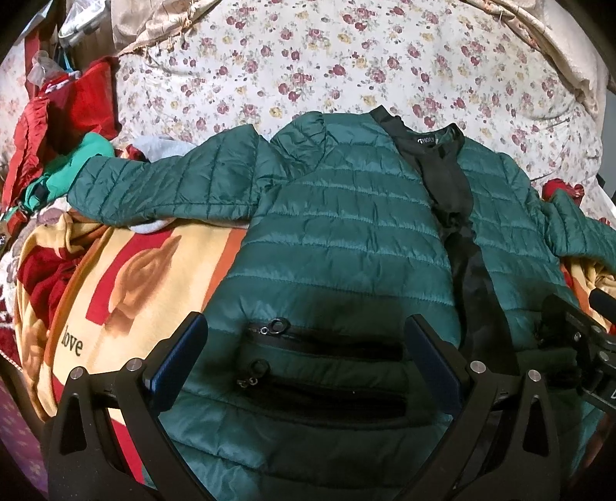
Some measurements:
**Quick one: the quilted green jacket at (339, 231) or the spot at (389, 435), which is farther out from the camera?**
The quilted green jacket at (339, 231).

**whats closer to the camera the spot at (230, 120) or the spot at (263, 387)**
The spot at (263, 387).

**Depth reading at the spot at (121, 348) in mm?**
163 millimeters.

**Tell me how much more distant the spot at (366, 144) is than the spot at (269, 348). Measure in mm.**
169 millimeters.

